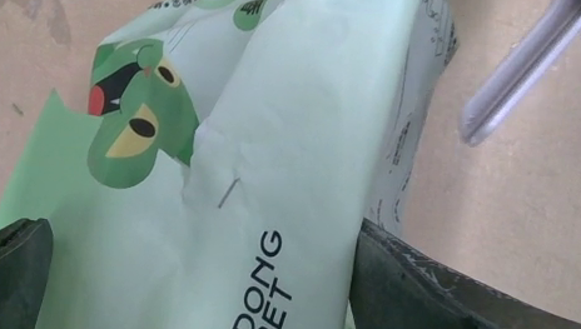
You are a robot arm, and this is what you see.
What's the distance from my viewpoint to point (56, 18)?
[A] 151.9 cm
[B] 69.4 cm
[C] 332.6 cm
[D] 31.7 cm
[D]
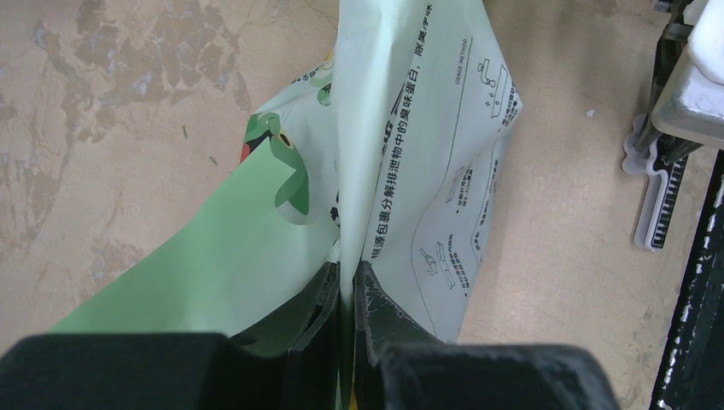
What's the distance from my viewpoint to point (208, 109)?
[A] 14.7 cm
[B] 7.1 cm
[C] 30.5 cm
[C]
